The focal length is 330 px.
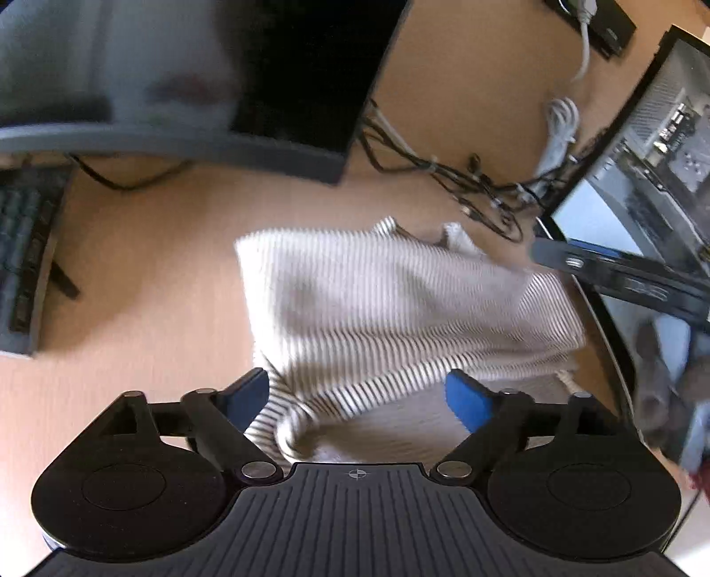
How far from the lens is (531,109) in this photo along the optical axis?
353mm

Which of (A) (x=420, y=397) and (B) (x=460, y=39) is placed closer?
(A) (x=420, y=397)

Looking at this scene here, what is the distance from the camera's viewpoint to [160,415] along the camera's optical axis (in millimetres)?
82

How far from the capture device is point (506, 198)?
0.427 metres

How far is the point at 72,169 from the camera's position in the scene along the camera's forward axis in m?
0.203

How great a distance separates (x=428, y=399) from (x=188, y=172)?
261mm

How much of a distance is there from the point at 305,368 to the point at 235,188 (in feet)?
0.576

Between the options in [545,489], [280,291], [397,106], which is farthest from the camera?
[397,106]

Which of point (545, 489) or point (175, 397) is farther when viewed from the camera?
point (175, 397)

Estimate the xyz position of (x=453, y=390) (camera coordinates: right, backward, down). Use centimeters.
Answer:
(4.3, -13.3, 4.0)

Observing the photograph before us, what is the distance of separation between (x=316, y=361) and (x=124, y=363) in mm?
107

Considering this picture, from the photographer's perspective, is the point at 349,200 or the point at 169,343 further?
the point at 349,200

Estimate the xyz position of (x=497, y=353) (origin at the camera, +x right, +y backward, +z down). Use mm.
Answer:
(104, -220, 41)

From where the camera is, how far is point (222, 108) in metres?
0.128

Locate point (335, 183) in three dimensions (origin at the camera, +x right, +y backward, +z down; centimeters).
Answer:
(-0.7, -16.6, -5.7)

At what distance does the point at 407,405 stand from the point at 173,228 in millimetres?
198

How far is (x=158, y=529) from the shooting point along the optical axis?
40 millimetres

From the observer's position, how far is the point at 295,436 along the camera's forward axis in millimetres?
145

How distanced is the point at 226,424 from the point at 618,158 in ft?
1.758

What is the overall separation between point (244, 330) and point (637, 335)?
408 millimetres

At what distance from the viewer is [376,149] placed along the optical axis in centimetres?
35.6

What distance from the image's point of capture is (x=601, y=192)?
0.350m

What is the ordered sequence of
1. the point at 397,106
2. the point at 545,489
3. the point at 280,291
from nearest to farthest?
the point at 545,489
the point at 280,291
the point at 397,106
